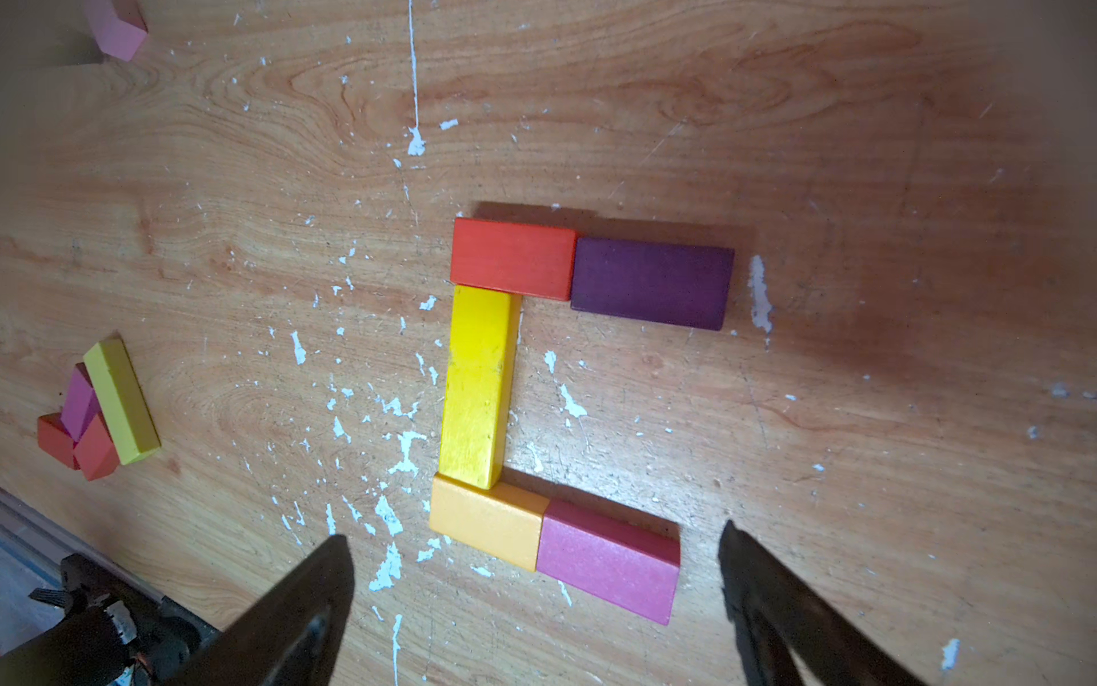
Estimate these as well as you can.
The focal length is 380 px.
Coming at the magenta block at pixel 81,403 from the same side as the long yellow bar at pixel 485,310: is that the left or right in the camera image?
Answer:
right
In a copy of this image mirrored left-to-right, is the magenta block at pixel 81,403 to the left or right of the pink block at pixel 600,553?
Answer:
right
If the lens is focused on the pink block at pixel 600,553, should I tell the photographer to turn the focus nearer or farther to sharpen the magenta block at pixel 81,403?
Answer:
farther
